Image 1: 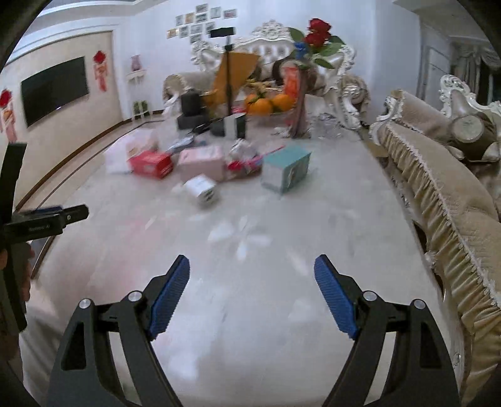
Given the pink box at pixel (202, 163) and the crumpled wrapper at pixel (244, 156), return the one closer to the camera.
the pink box

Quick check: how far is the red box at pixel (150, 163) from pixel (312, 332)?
388 millimeters

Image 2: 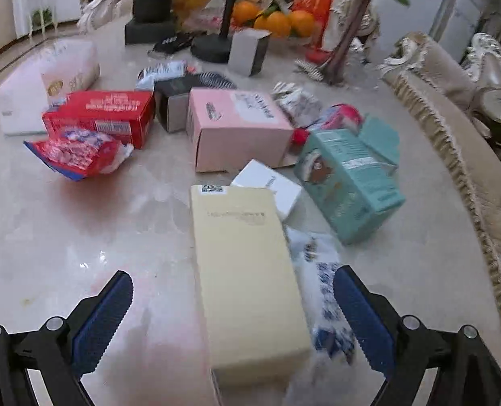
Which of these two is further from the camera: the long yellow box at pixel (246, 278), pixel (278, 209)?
pixel (278, 209)

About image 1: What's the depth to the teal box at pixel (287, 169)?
294 millimeters

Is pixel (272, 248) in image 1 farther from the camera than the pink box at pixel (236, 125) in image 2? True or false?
true

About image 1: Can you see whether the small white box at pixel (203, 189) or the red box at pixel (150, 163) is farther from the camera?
the red box

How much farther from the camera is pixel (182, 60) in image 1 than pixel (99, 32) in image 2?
1938 millimeters

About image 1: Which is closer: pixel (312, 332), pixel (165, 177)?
pixel (312, 332)

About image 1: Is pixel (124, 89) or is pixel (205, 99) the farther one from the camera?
pixel (124, 89)

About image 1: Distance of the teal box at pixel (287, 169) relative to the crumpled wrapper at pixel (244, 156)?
105 millimeters

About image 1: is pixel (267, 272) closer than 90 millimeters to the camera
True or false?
false

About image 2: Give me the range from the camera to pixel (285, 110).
241 millimeters

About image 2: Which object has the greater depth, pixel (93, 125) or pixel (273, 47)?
pixel (273, 47)

